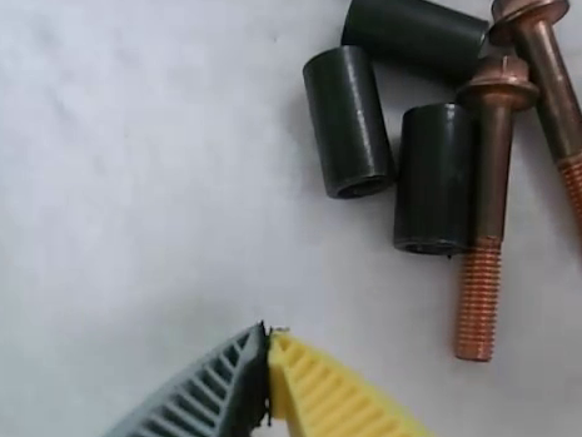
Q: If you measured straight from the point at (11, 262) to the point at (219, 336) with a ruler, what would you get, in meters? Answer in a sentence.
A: The vector from the point at (11, 262) to the point at (219, 336) has a length of 0.068 m.
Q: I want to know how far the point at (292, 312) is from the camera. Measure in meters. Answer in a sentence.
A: The depth of the point at (292, 312) is 0.154 m.
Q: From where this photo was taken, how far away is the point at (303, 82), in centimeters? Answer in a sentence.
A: The depth of the point at (303, 82) is 16.9 cm.
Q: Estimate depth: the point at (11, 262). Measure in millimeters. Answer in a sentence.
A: The z-distance from the camera to the point at (11, 262) is 170 mm.
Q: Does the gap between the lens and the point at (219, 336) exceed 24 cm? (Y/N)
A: N
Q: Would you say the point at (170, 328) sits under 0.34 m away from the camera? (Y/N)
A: Y
